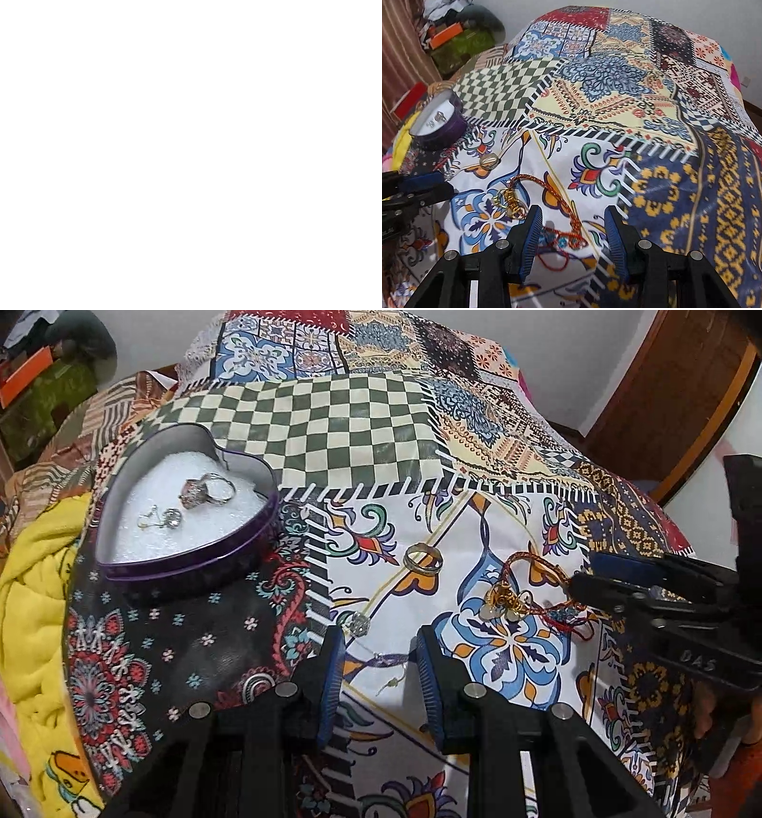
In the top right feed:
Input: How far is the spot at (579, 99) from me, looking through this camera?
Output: From the lens, the spot at (579, 99) is about 18.9 cm away.
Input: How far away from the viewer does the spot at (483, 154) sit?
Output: The depth of the spot at (483, 154) is 18.7 cm.
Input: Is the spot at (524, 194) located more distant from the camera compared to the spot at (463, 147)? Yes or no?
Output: No
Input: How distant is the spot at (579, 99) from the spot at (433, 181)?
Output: Going straight from the spot at (433, 181) to the spot at (579, 99) covers 17.5 cm.
